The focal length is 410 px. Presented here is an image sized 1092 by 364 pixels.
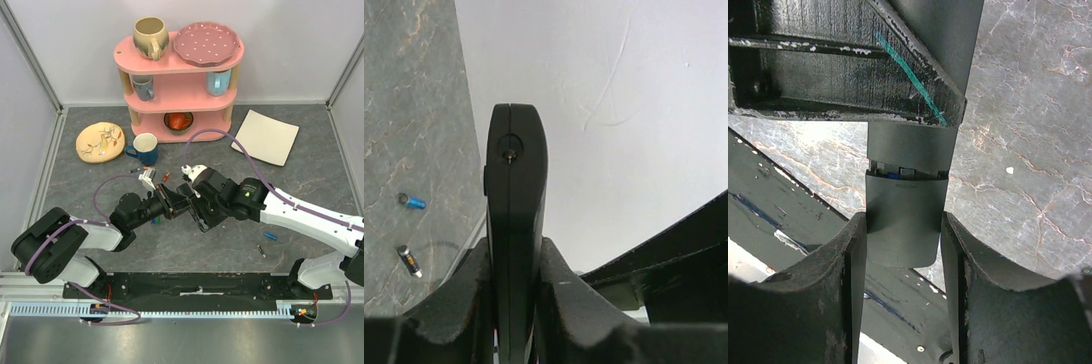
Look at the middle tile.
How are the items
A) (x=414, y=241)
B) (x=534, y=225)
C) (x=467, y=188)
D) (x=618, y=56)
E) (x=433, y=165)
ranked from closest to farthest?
(x=534, y=225) < (x=414, y=241) < (x=433, y=165) < (x=467, y=188) < (x=618, y=56)

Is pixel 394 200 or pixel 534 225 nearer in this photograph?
pixel 534 225

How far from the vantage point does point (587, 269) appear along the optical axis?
2.686 ft

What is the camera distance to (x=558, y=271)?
112 millimetres

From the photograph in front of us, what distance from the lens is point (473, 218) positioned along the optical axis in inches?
24.93

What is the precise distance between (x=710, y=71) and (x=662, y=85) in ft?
0.259

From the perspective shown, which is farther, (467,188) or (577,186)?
(577,186)

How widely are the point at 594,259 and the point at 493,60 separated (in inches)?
16.66

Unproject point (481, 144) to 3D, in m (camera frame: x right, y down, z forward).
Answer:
(-0.116, -0.067, 0.723)

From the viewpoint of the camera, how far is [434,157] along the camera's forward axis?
490mm

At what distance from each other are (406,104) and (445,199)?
0.458 ft

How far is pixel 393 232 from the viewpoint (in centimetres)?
36.7

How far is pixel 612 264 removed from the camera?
0.186 m

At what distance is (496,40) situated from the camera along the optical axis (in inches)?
26.92

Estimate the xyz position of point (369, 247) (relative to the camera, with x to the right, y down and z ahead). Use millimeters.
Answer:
(-146, 54, 325)

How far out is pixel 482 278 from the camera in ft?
0.341

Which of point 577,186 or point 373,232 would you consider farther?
point 577,186

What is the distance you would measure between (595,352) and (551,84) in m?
0.689

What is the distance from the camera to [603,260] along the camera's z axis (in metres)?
0.811

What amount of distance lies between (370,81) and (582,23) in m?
0.423

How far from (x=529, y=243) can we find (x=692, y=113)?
689 millimetres

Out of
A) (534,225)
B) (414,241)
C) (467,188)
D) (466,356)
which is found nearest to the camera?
(466,356)

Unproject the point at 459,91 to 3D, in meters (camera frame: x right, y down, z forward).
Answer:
(-0.134, -0.140, 0.627)
